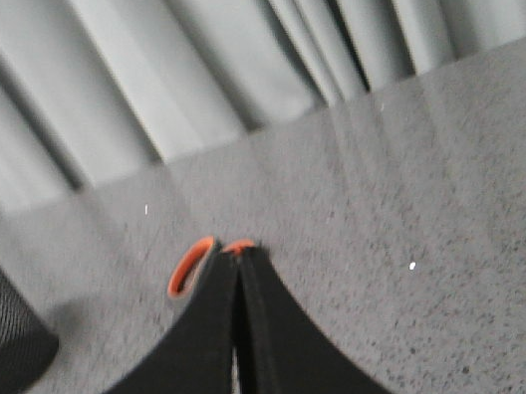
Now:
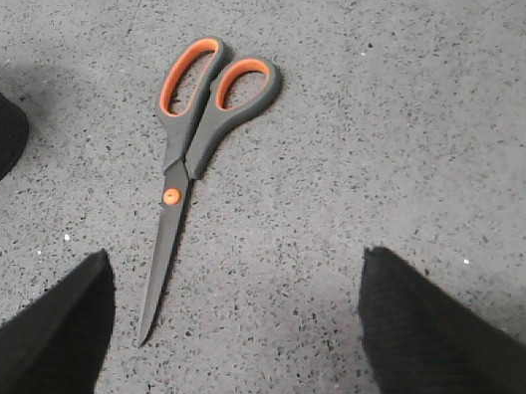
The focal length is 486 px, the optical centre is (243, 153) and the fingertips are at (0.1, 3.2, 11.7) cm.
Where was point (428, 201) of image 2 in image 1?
[401, 299]
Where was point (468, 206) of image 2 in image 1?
[435, 292]
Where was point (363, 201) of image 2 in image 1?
[346, 314]
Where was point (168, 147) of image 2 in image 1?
[175, 318]
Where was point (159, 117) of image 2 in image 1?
[169, 303]
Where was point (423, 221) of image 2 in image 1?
[400, 314]
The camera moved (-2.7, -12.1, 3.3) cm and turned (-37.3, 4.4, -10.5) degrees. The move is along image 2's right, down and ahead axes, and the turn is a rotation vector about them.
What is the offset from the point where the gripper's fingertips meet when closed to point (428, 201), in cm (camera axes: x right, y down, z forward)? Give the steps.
In image 1: (401, 299)
Lens distortion: small
Corrected for the turn = (401, 299) rotated by (37.3, -4.4, 10.5) degrees = (361, -4)
Disparity in y = -4 − 201 = -205 px
Pixels from centre = -4 − 153 = -157 px
Depth = (focal length × move down − pixels from centre × move ahead) / disparity = (486 × (-12.1) − (-157) × 3.3) / (-205) = (-5880.6 − (-518.1)) / (-205) = -5362.5 / (-205) = 26.2 cm
Right of the camera = (x − centre x) × depth / focal length = (428 − 243) × 26.2 / 486 = 10.0 cm
Down from the camera = (y − centre y) × depth / focal length = (201 − 153) × 26.2 / 486 = 2.6 cm
From the fingertips = (right, down, depth) − fingertips = (10.0, 2.6, 26.2) − (0.1, 3.2, 11.7) = (9.9, -0.6, 14.5) cm
Is that point where the fingertips would close? no
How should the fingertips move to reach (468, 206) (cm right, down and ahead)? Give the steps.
In image 1: (435, 292)
Lens distortion: small
Corrected for the turn = (435, 292) rotated by (37.3, -4.4, 10.5) degrees = (396, -4)
Disparity in y = -4 − 206 = -210 px
Pixels from centre = -4 − 153 = -157 px
Depth = (focal length × move down − pixels from centre × move ahead) / disparity = (486 × (-12.1) − (-157) × 3.3) / (-210) = (-5880.6 − (-518.1)) / (-210) = -5362.5 / (-210) = 25.5 cm
Right of the camera = (x − centre x) × depth / focal length = (468 − 243) × 25.5 / 486 = 11.8 cm
Down from the camera = (y − centre y) × depth / focal length = (206 − 153) × 25.5 / 486 = 2.8 cm
From the fingertips = (right, down, depth) − fingertips = (11.8, 2.8, 25.5) − (0.1, 3.2, 11.7) = (11.7, -0.4, 13.8) cm
Is that point where the fingertips would close? no
